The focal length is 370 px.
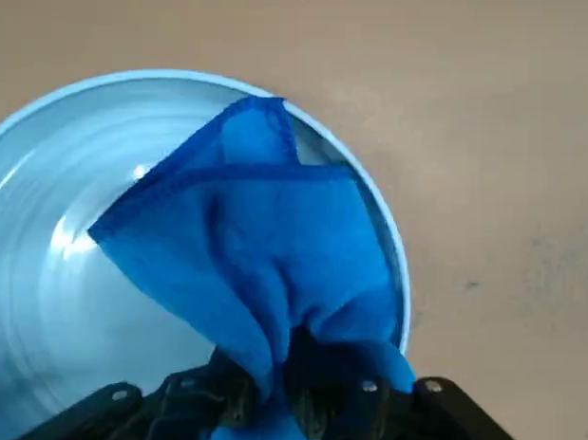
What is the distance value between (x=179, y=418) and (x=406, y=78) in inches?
6.49

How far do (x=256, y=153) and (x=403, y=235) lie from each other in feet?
0.278

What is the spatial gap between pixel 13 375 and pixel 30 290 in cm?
3.8

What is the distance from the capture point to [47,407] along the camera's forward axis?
0.543ft

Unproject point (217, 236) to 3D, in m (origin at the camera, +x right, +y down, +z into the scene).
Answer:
(-0.028, 0.006, 0.133)

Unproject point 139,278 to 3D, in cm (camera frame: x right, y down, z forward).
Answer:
(-5.6, 2.1, 13.3)

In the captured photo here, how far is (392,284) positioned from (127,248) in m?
0.106

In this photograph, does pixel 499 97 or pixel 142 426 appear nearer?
pixel 142 426

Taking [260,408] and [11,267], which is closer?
[260,408]

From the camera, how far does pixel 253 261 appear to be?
133mm

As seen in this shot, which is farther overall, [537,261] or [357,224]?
[537,261]

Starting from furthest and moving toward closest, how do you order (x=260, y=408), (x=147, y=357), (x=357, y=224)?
(x=147, y=357)
(x=357, y=224)
(x=260, y=408)

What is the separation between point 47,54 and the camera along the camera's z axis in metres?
0.162

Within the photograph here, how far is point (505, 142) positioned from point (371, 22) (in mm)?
88

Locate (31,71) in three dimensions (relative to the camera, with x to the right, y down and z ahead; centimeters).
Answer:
(-11.5, -6.5, 16.2)

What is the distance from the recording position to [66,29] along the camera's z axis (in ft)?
0.528

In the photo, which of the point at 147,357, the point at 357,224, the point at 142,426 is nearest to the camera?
the point at 142,426

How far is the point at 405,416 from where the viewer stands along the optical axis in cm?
9.3

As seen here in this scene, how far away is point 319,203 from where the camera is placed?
0.140 metres

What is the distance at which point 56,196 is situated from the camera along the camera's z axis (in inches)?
6.25

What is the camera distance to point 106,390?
0.093 meters

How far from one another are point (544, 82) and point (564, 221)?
7.1 cm

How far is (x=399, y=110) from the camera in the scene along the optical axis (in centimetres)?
17.5
